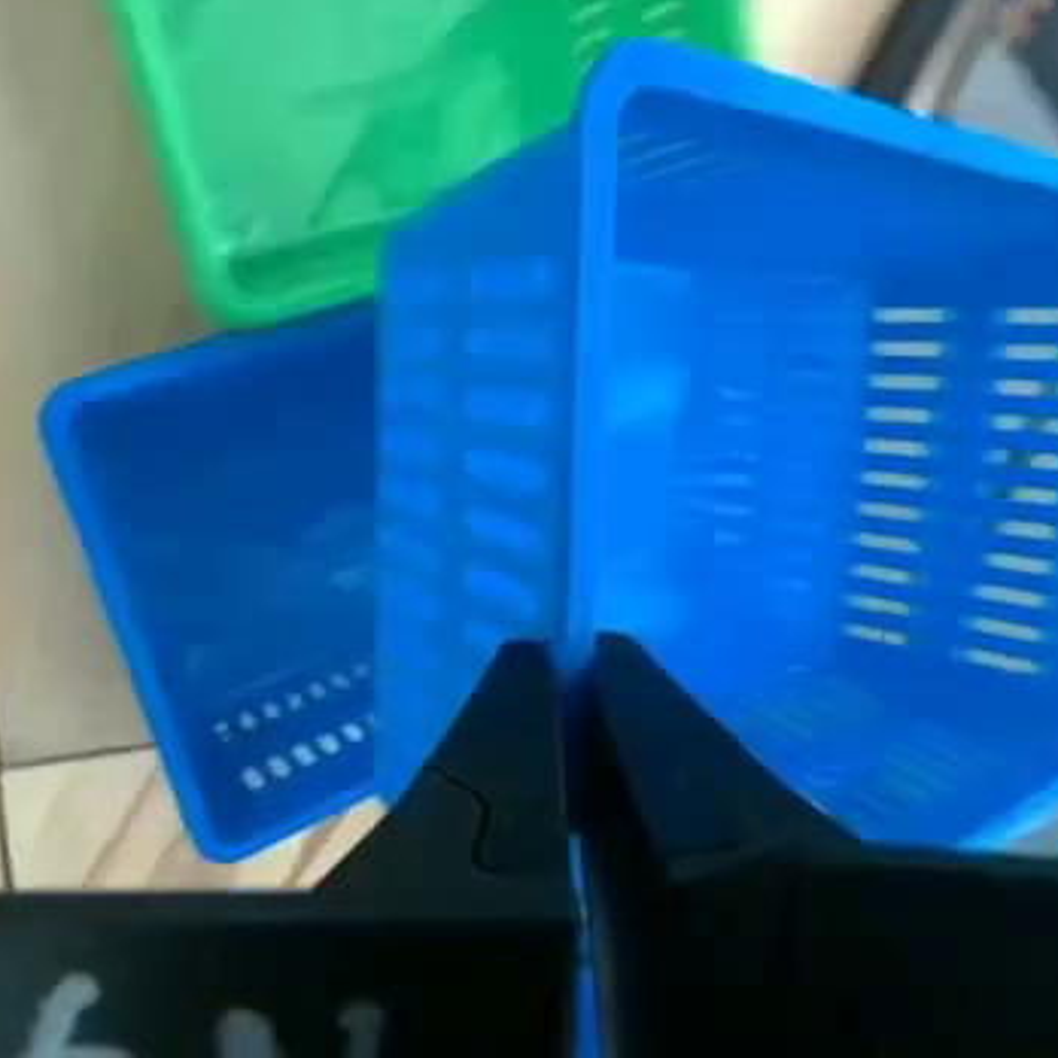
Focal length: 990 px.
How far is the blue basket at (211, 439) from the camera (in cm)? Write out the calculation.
Physical span: about 12.8 cm
Edges: (198, 345), (336, 809)
Span in the image = sqrt((336 - 198)^2 + (809 - 345)^2) = 484 px
Distance = focal length * physical span / span in the image = 990 * 12.8 / 484 = 26.2 cm
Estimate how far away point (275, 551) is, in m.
0.299
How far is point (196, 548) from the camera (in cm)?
28.9
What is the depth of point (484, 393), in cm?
12.5
